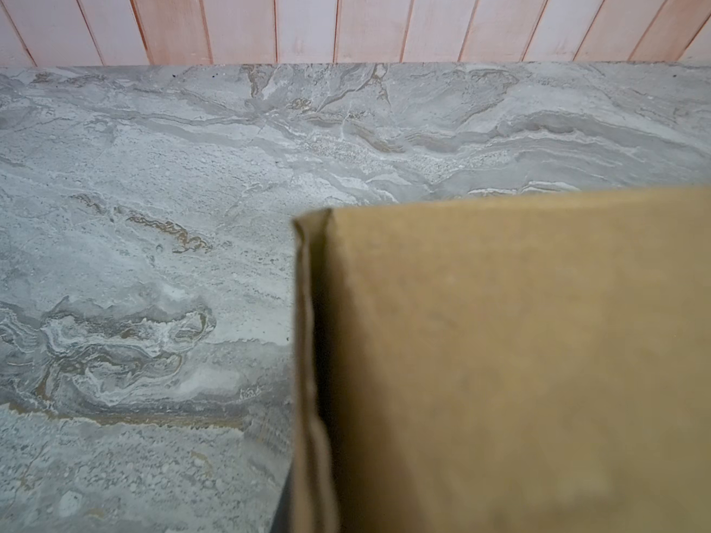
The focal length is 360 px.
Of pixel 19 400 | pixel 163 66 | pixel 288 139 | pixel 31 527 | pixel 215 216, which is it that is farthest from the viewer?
pixel 163 66

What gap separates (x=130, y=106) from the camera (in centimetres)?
32.7

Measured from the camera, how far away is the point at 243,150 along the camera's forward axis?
31.3 centimetres

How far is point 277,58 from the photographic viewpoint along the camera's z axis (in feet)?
1.297

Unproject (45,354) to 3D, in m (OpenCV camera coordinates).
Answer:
(-0.185, 0.049, 0.201)

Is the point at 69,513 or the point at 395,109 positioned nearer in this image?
the point at 69,513

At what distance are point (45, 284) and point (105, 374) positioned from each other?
0.081 metres

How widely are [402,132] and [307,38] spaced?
0.153m

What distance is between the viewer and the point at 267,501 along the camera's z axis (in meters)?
0.181

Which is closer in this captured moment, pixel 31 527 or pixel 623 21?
pixel 31 527

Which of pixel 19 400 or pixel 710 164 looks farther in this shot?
pixel 710 164

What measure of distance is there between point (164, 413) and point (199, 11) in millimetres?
355

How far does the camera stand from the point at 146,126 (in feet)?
1.033

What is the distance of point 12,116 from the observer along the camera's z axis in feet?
0.996

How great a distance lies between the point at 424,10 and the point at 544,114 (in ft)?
0.526

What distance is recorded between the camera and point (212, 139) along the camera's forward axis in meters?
0.315

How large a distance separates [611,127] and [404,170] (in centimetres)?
22.8

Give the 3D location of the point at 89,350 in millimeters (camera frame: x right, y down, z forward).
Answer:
(-161, 47, 206)

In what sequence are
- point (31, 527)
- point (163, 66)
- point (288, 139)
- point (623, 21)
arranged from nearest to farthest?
point (31, 527), point (288, 139), point (163, 66), point (623, 21)

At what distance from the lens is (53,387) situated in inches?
7.60

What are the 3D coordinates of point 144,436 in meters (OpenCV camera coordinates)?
(-0.114, 0.085, 0.187)

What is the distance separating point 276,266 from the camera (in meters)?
0.253

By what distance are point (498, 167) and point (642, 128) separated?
6.85 inches
